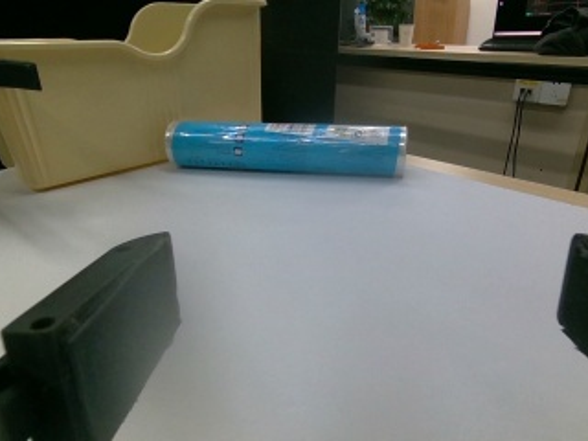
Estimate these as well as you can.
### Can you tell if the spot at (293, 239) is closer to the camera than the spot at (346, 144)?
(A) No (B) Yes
B

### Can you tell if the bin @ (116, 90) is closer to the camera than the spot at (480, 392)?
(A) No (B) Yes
A

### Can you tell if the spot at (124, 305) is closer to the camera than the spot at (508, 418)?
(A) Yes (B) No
A

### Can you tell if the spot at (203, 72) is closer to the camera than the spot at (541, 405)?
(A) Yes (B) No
B

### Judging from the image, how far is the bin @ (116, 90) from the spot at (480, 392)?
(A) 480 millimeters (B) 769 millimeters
A

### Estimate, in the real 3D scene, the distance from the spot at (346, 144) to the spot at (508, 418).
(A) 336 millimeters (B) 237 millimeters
A

